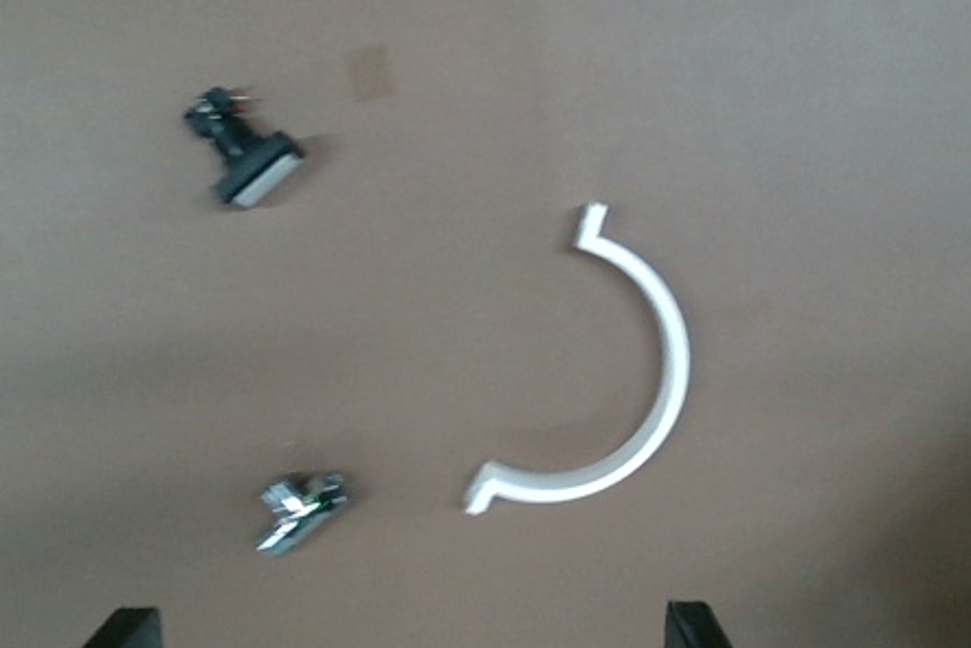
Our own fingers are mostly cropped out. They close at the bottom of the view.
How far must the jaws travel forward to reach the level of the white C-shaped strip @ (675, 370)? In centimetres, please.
34.3cm
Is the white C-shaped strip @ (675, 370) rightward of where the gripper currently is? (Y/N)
Y
